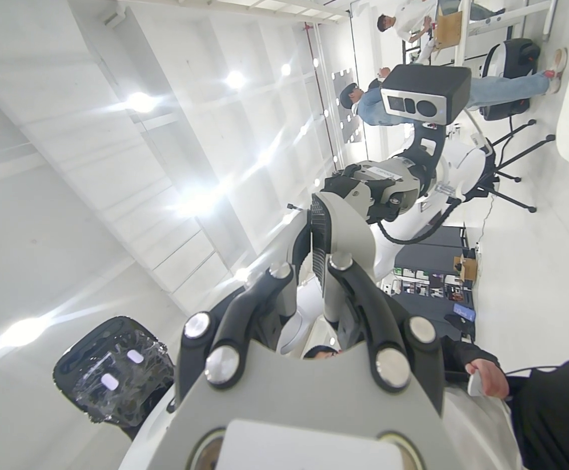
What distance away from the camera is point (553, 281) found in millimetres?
1536

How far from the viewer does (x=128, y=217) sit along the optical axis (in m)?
2.82

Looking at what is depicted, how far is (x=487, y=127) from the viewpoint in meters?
2.61

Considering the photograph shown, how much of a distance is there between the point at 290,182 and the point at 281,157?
0.60 m

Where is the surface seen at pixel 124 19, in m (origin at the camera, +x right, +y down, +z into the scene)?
(-1.833, -2.500, 2.510)

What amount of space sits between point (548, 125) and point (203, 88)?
3.88 metres

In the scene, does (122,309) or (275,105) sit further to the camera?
(275,105)

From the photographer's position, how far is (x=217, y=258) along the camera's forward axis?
3.93 m

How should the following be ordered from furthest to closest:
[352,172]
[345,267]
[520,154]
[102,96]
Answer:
[102,96] → [520,154] → [352,172] → [345,267]

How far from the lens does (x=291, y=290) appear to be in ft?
0.29

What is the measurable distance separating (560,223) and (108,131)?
412.7cm

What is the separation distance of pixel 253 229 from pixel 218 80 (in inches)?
98.75

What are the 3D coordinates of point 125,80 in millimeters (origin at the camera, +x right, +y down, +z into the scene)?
(-1915, -1899, 2740)

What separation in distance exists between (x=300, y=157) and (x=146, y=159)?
315.4 centimetres

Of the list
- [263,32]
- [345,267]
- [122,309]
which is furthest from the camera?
[263,32]

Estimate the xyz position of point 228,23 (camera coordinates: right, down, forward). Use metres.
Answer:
(-0.882, -3.341, 3.237)

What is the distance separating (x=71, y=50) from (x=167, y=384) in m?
3.12

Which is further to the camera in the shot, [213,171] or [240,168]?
[240,168]

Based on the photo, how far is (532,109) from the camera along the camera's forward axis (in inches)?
64.97

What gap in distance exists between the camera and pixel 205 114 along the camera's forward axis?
3212 mm

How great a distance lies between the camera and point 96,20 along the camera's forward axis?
2431 mm

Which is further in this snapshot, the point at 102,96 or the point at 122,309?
the point at 122,309

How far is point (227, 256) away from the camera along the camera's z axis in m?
4.10
